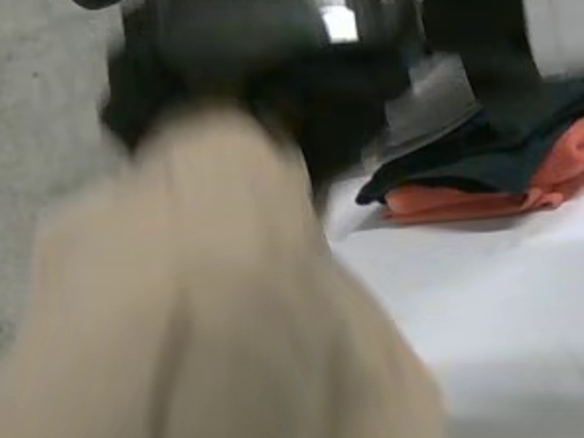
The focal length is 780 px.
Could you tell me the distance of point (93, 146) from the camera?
0.796m

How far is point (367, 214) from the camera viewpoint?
0.822 metres

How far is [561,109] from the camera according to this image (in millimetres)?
625

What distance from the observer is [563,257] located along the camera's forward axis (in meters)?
0.541

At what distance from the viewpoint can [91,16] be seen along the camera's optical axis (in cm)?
80.7

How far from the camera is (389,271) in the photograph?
2.137ft

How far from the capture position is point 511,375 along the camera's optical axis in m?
0.442

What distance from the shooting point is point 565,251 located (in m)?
0.550

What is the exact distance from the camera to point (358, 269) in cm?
68.4

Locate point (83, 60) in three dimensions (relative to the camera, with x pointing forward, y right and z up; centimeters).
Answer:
(79.8, -20.5, 16.0)
